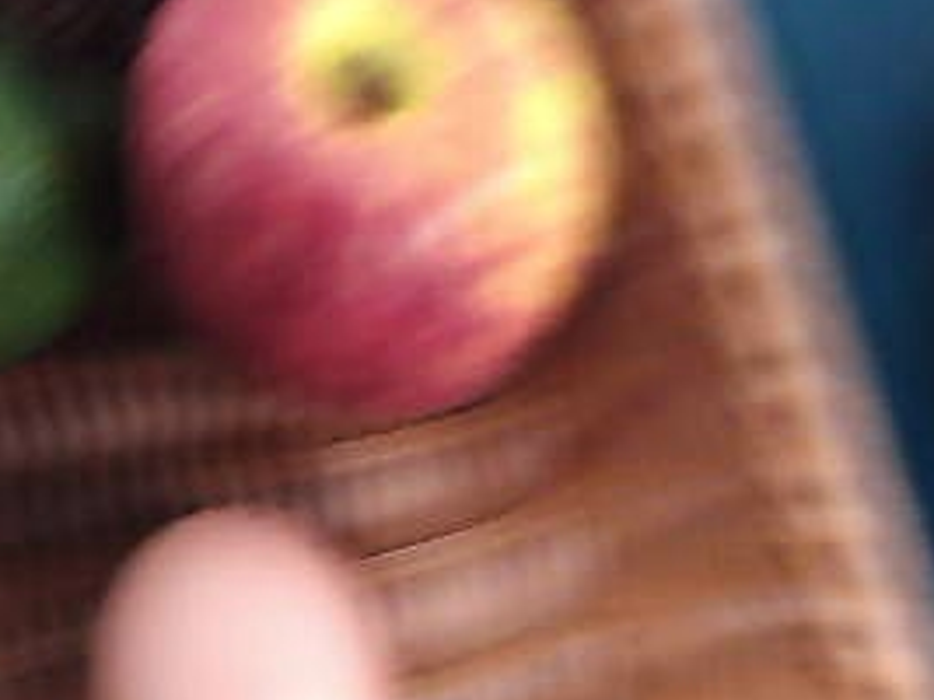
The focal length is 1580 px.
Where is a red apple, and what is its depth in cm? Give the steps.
Position in the image: (372, 155)
Endpoints: (134, 166), (613, 166)
Size in the image = 613 - 134 = 479 px
Actual size: about 7.0 cm
Distance = focal length * actual size / size in the image = 1580 * 7.0 / 479 = 23.1 cm
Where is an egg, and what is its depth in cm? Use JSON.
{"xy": [243, 663], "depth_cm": 23.8}
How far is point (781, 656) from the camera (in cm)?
25.3
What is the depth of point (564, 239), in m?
0.24
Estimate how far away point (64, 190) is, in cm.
24.1
